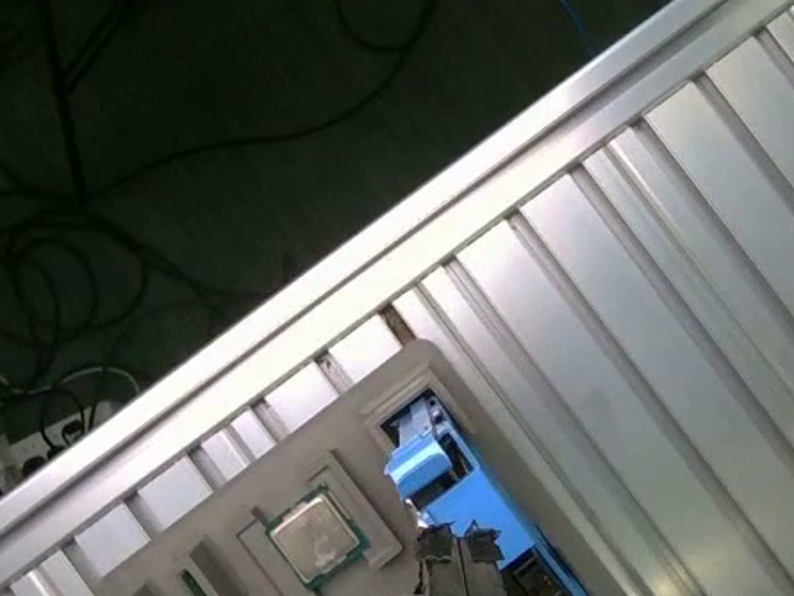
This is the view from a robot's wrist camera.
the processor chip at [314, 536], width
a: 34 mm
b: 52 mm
a
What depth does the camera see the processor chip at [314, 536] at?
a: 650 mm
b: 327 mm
b
